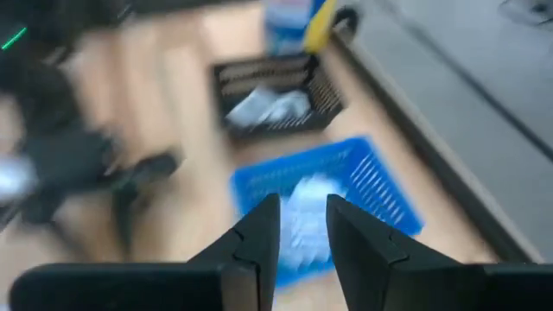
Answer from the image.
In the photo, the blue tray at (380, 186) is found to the right of the gripper.
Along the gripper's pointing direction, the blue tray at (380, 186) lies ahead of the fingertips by 16.9 centimeters.
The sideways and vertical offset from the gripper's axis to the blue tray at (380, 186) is 9.8 centimeters right and 7.7 centimeters down.
